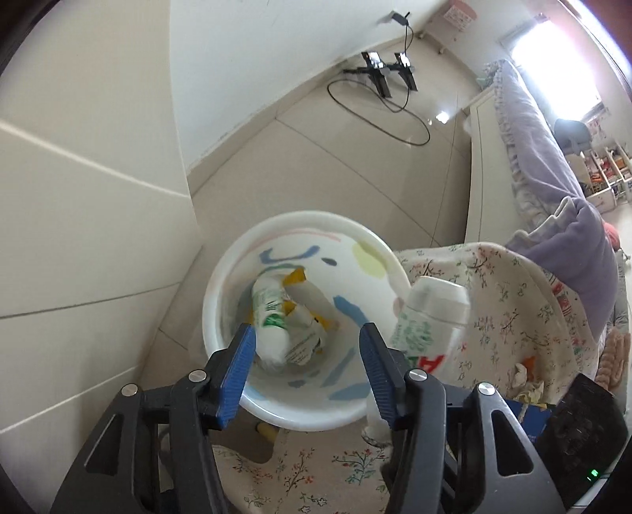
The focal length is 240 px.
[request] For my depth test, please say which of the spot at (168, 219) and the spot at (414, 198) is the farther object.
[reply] the spot at (414, 198)
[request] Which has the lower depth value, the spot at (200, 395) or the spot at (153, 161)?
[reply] the spot at (200, 395)
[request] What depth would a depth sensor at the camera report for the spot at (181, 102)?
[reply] approximately 24.5 cm
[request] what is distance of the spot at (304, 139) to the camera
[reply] approximately 61.5 cm
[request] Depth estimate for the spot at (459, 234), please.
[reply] approximately 75.5 cm
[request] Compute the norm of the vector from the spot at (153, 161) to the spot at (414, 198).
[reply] approximately 73.9 cm
